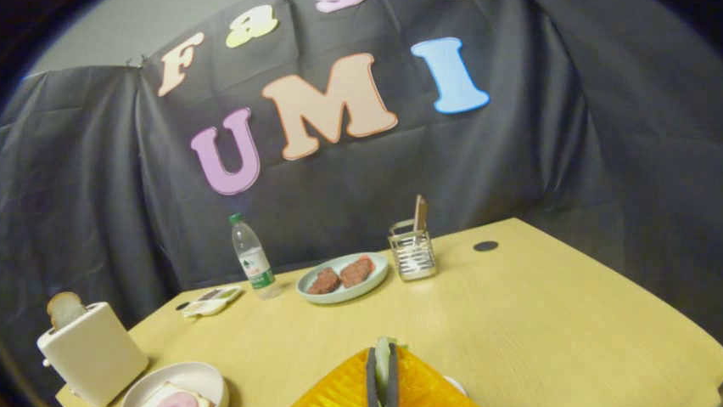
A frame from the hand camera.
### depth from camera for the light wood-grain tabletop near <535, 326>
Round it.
~26 cm

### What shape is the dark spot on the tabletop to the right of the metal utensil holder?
Oval

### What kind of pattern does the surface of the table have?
Light wood grain

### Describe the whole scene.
A yellowish table stands in front of a dark cloth backdrop decorated with large colourful letters, some of which spell UMI. On the table are a toaster with bread in it, plates of food, a plastic bottle with a green cap and a metal holder with utensils. Part of an orange gripper shows at the bottom, with something pale green between its fingers.

